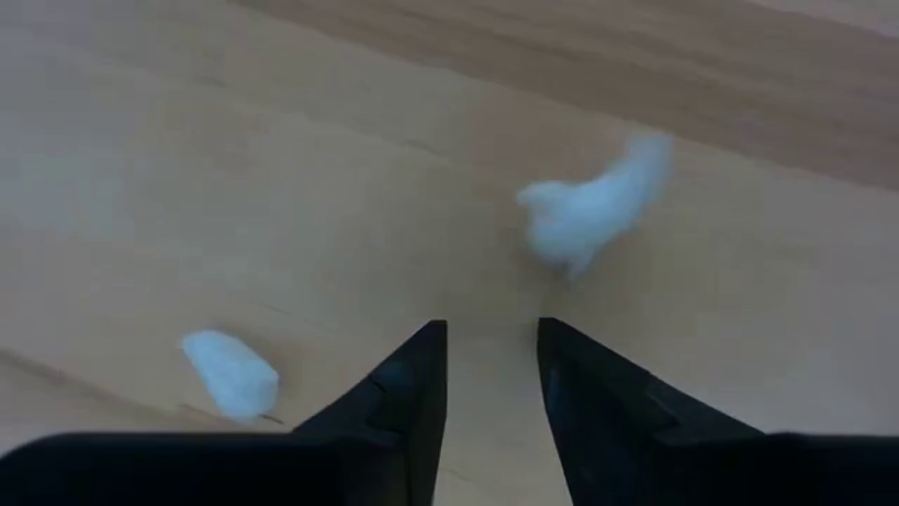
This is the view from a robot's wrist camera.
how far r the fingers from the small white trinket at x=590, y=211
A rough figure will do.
36 mm
